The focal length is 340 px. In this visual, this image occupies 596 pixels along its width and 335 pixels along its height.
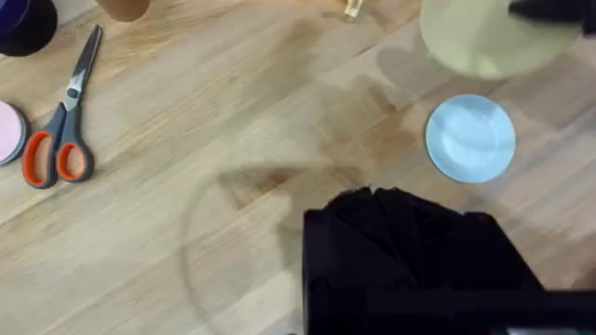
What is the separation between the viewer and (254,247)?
412mm

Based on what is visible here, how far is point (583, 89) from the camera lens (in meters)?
0.449

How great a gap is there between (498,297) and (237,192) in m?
0.337

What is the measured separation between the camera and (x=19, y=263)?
400mm

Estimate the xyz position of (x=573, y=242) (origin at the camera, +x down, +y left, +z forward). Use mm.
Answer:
(90, -351, 428)

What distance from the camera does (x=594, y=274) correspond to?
0.425 meters

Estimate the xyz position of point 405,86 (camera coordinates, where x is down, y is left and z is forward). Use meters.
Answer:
(-0.110, -0.143, 0.440)

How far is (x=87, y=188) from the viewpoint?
411 mm

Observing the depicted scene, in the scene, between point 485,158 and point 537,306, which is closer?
point 537,306

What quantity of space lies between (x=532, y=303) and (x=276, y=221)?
0.326m

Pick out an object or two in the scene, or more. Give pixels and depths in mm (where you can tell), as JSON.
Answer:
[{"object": "pink dish", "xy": [7, 131]}, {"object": "blue plate", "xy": [470, 136], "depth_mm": 432}]

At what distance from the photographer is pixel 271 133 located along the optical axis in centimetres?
42.6

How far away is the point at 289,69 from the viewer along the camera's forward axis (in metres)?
0.436

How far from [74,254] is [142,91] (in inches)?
8.37

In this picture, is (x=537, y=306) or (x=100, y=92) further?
(x=100, y=92)

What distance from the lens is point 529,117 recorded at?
0.442 metres

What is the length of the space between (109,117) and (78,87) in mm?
50
